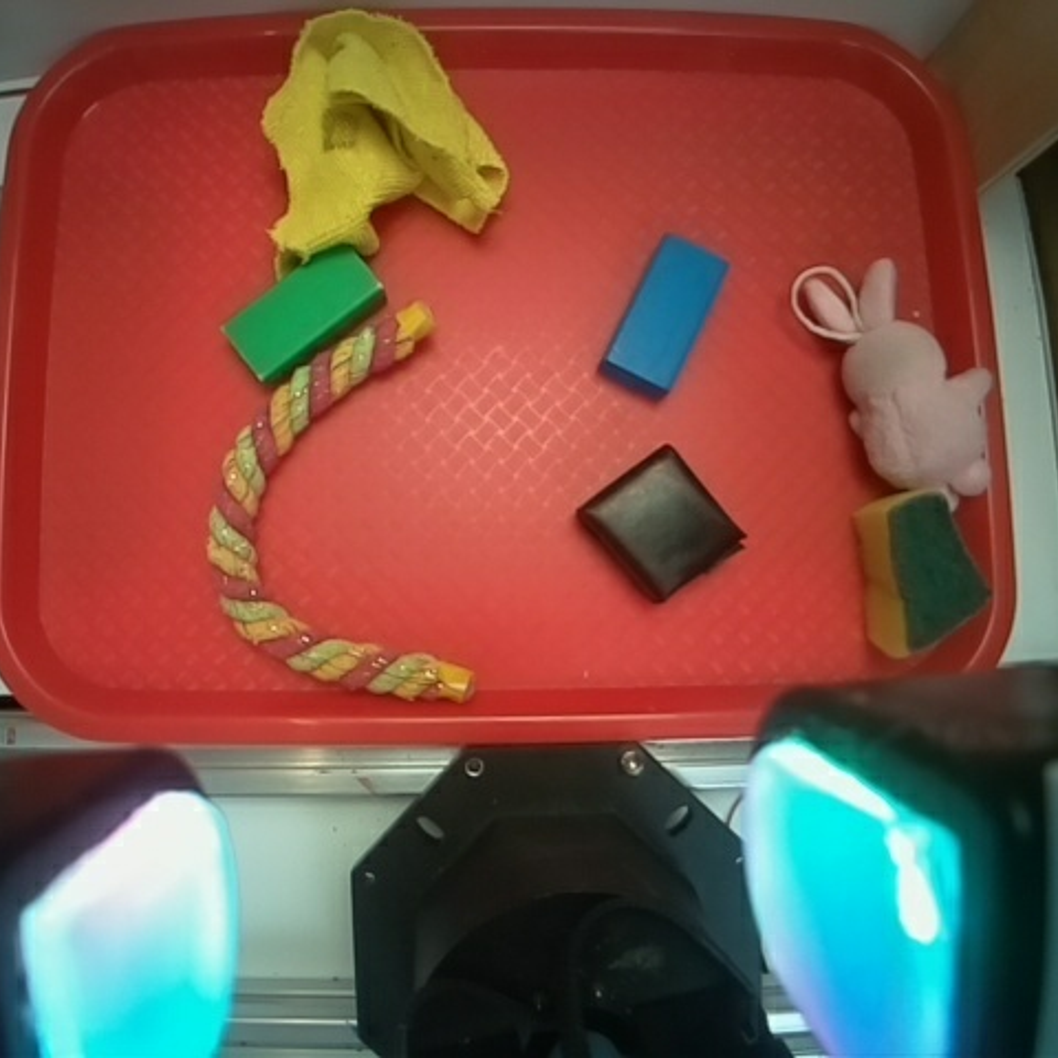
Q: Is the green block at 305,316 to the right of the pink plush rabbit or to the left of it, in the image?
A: left
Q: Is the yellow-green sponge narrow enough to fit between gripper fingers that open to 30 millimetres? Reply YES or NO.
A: NO
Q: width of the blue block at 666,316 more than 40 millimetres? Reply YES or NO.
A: NO
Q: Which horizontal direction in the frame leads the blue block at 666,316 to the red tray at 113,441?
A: left
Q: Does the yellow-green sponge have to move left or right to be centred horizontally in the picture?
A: left
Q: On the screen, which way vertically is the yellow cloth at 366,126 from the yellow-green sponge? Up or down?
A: up
